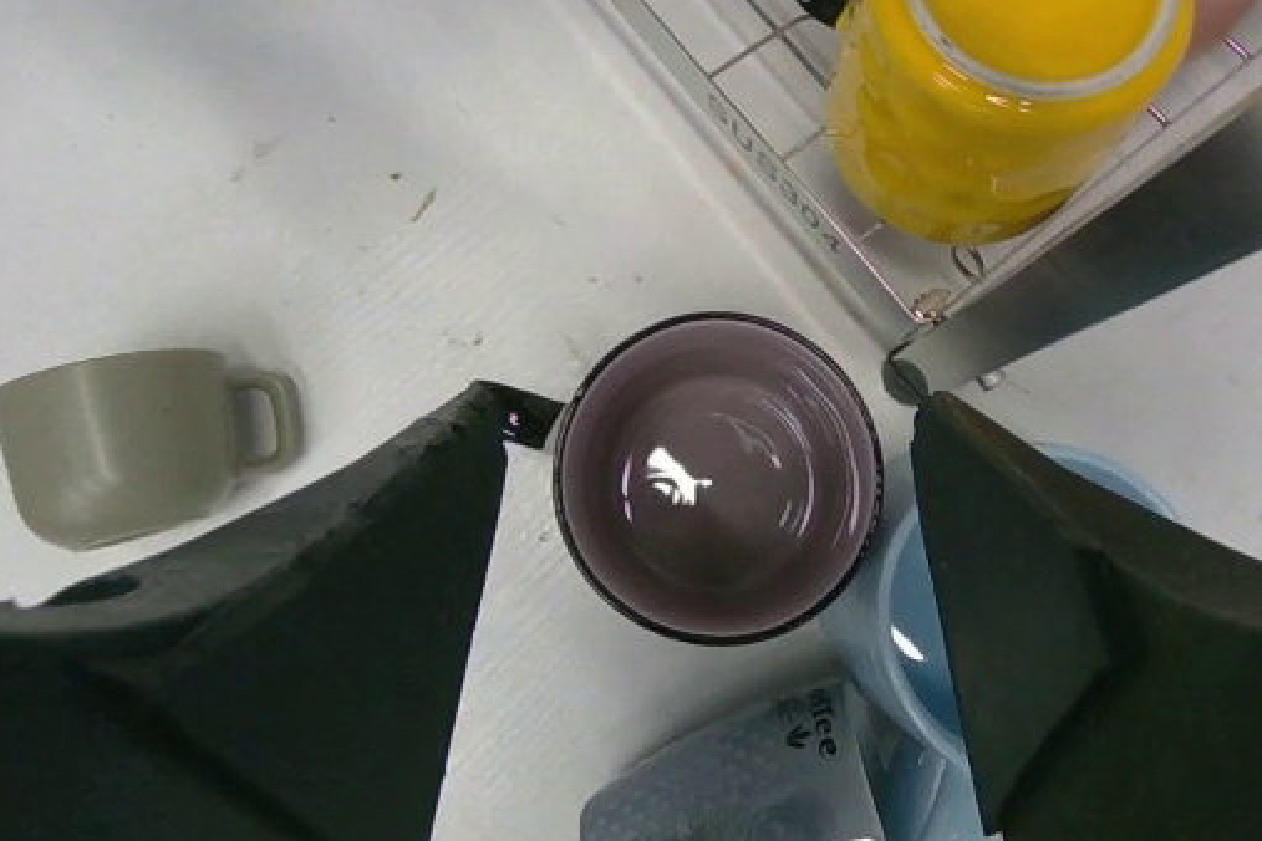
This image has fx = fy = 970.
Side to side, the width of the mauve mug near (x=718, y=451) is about 8.8 cm.
